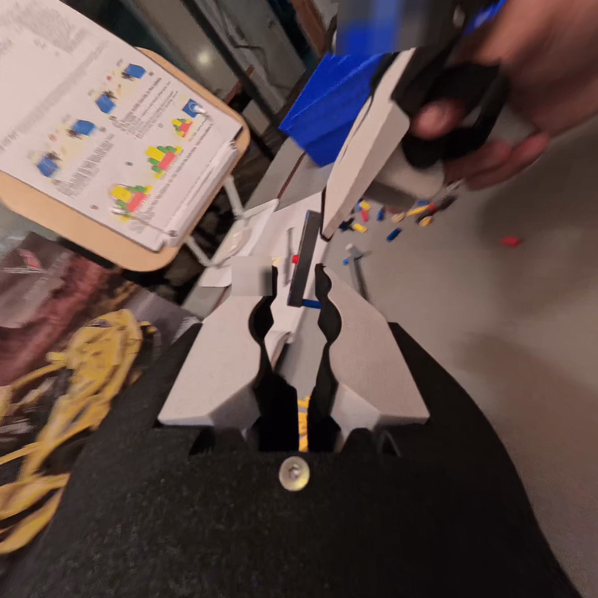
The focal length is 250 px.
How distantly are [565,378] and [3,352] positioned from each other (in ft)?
1.615

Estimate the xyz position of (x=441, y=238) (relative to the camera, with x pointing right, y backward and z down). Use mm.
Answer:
(133, -235, -57)

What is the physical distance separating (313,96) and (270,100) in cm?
515.0

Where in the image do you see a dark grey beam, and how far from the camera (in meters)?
(302, 258), 0.140 meters

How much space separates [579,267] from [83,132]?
59.0 centimetres

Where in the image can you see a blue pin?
(311, 303)

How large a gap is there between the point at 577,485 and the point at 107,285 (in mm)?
481

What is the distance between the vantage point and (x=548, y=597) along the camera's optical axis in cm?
3.9

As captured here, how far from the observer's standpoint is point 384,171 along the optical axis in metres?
0.131

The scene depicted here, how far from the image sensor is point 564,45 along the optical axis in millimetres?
119

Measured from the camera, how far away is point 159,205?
15.65 inches

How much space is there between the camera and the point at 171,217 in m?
0.400

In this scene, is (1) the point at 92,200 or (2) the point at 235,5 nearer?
(1) the point at 92,200

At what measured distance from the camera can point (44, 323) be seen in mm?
303

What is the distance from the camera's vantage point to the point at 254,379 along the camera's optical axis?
7.3cm

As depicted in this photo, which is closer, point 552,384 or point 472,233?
point 552,384

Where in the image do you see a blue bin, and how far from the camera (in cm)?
(326, 106), 37.0 cm

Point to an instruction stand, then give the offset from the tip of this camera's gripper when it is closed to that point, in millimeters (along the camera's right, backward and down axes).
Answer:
(113, 129), offset (-287, -236, -248)

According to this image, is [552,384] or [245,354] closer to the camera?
[245,354]

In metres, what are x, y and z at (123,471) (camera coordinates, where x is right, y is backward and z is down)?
(-0.037, -0.053, 0.037)

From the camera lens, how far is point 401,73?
4.44 inches
